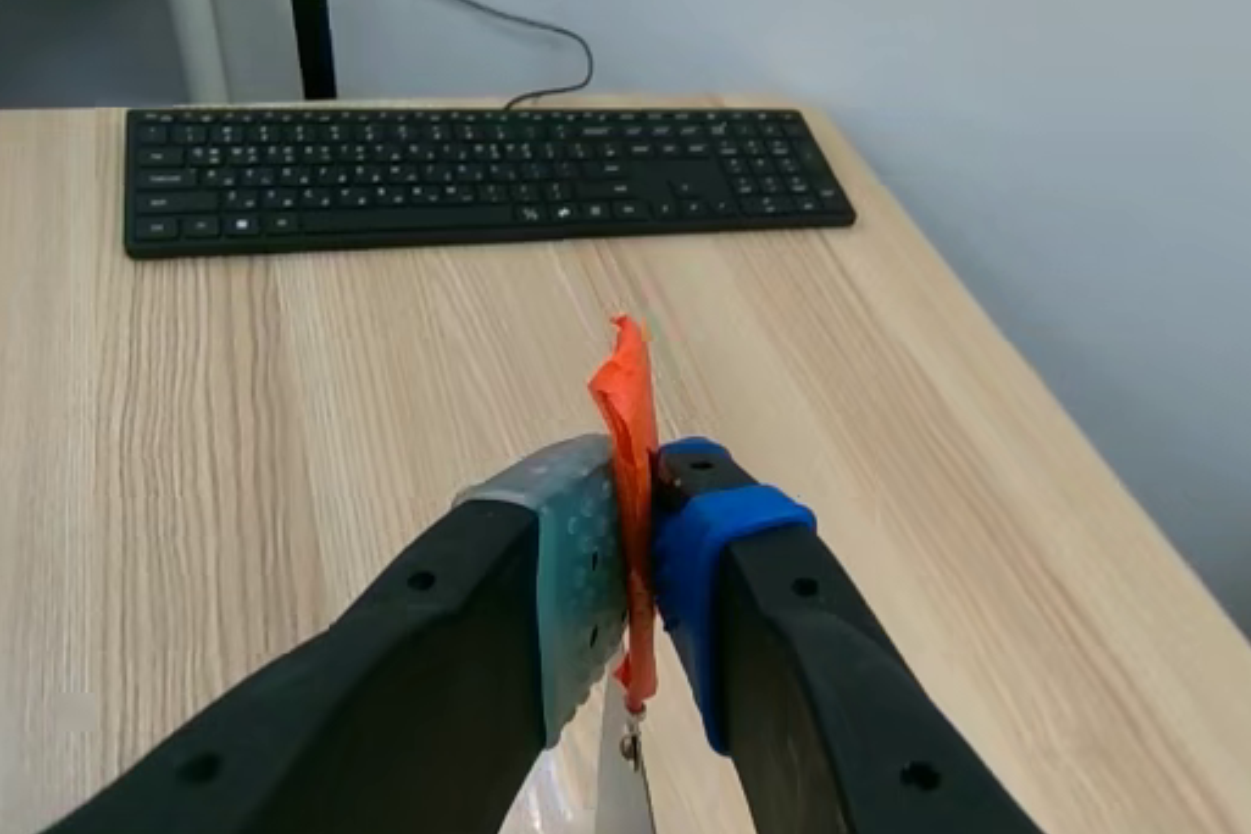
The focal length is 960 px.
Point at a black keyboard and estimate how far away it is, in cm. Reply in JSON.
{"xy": [223, 179], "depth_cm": 50.6}
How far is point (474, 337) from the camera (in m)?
0.488
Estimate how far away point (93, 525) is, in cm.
37.6
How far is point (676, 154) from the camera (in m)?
0.608
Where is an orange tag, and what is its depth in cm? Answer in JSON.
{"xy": [630, 447], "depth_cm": 12.0}
